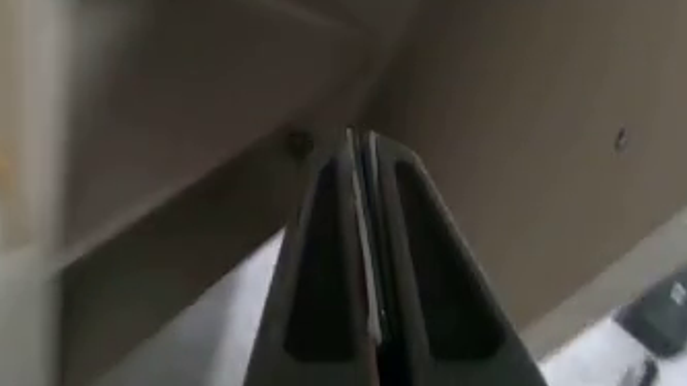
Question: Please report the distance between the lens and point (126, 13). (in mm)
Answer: It's about 533 mm away.

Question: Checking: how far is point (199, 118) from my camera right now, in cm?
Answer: Roughly 49.8 cm from the viewpoint.

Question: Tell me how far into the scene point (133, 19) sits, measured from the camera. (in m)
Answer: Point (133, 19) sits about 0.533 m away.

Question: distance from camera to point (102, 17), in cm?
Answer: About 52.2 cm.

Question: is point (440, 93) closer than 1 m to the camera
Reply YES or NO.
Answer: YES

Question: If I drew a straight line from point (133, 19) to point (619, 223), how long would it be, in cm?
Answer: Roughly 43.0 cm in a straight line.

